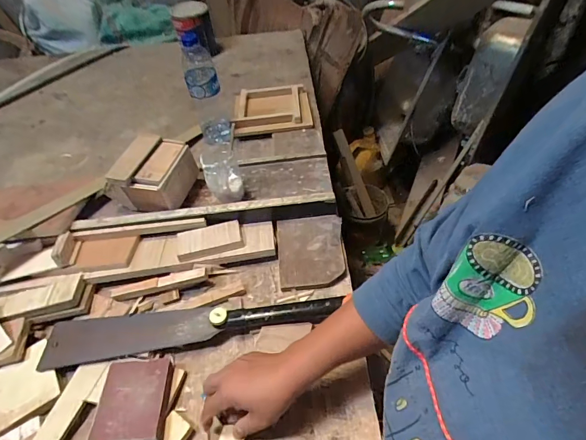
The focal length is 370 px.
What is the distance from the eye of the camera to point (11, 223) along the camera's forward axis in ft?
2.131

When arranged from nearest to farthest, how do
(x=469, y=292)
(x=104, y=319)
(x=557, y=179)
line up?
1. (x=557, y=179)
2. (x=469, y=292)
3. (x=104, y=319)

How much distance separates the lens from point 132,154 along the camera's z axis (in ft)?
2.142

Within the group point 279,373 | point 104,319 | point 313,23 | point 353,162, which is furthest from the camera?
point 353,162

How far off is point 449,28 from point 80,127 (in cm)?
106.3

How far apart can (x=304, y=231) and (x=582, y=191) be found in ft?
1.565

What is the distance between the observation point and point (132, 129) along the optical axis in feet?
3.169

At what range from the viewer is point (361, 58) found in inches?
48.63

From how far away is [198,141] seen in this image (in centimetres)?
86.3

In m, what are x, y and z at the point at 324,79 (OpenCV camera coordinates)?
(0.104, -0.467, 1.224)

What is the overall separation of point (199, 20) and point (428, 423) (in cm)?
117.5

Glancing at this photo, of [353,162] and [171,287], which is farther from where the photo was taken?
[353,162]

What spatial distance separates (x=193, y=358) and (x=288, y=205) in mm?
286

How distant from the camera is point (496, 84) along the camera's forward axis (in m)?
1.037

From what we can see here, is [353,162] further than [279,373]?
Yes

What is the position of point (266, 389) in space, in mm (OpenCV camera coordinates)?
(-29, 190, 413)

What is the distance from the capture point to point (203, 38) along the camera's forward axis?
1.185m

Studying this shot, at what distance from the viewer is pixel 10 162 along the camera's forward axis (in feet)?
2.868

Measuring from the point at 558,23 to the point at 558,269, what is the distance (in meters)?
1.384

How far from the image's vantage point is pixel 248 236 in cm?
63.6

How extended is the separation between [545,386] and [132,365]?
49.2 centimetres

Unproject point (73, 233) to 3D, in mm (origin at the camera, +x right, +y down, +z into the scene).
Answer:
(-396, 24, 662)
